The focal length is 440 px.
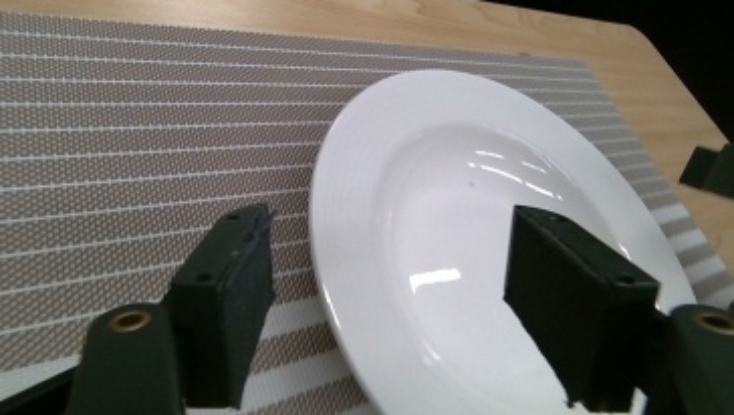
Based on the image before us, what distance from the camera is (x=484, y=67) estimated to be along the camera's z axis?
326 millimetres

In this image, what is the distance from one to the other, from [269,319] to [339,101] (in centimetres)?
12.8

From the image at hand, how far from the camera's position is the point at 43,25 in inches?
7.23

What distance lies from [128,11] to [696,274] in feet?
1.28

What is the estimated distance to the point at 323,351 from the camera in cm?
16.9

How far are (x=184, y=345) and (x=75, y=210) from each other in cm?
11.4

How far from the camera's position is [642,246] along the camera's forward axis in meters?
0.24

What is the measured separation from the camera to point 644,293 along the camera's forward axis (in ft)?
0.23

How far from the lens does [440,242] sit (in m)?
0.21

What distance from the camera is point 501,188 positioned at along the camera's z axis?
0.806 feet

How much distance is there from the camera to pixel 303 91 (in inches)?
9.16

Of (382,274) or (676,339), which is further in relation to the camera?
(382,274)

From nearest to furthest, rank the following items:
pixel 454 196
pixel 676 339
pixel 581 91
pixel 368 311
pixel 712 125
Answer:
1. pixel 676 339
2. pixel 368 311
3. pixel 454 196
4. pixel 581 91
5. pixel 712 125

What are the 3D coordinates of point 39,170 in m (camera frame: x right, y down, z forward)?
(-0.120, -0.014, 0.155)

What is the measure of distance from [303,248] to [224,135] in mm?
63

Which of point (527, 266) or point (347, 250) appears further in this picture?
point (347, 250)

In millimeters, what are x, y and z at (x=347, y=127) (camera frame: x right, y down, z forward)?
(-8, -33, 183)

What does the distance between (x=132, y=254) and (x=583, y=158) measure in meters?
0.24

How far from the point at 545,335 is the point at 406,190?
0.13 metres

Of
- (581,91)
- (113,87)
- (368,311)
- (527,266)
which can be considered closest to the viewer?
(527,266)

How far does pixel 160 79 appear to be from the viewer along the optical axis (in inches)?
7.74

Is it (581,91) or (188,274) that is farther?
(581,91)

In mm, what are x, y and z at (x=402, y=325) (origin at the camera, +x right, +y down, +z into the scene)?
(12, 42, 157)
